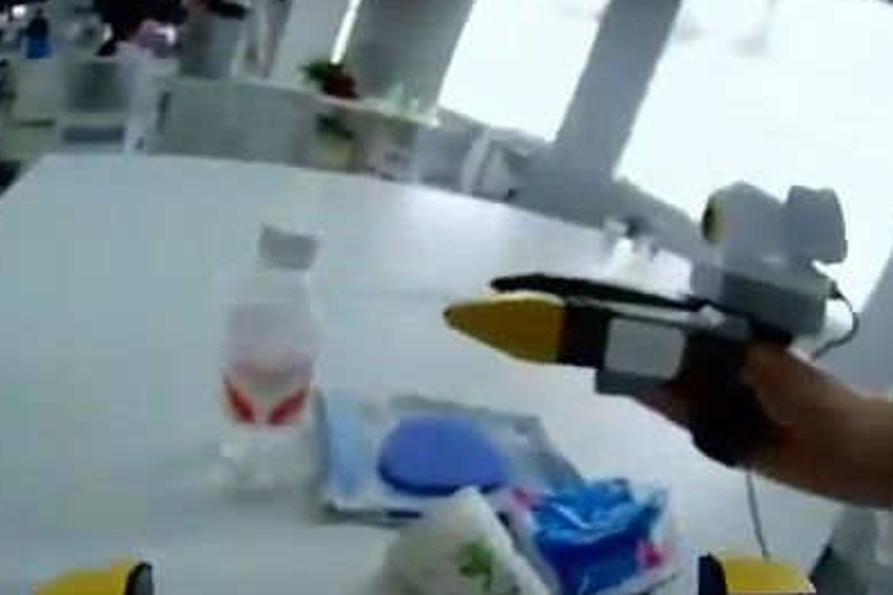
**Where would you grab the bottle at 270,324, its left or right side, to pull it out toward the nearest side edge of the image?**
Left

**Going sideways from the right border of the picture to the bottle at 270,324, would the path cross the white cup's horizontal position?**
Yes

**If y counts upward from the bottom of the image, does max(y of the white cup, y of the bottle at 270,324) equal the y of the white cup?**
No

